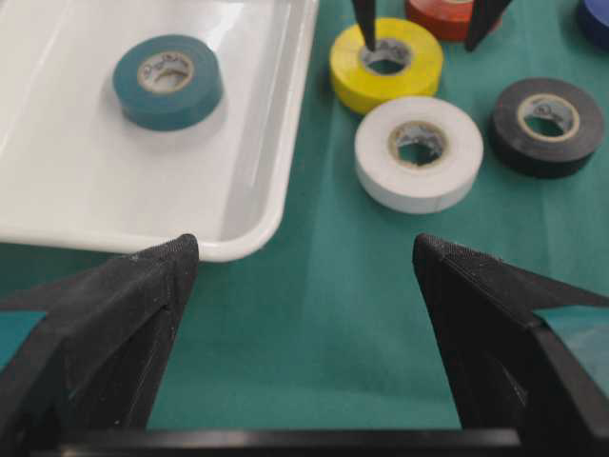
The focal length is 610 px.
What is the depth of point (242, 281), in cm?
34.9
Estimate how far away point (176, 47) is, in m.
0.411
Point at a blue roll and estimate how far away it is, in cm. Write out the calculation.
Position in the image: (167, 81)
Edge pixels: (118, 95), (218, 70)
Span in pixels = √((218 − 118)² + (95 − 70)²) = 103 px
Physical span ≈ 6.7 cm
Depth = focal length × physical span ÷ span in pixels = 610 × 6.7 ÷ 103 = 39.7 cm
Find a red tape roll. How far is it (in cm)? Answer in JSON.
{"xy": [444, 18], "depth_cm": 41.8}
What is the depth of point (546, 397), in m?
0.094
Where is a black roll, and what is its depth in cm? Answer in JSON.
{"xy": [536, 154], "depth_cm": 35.9}
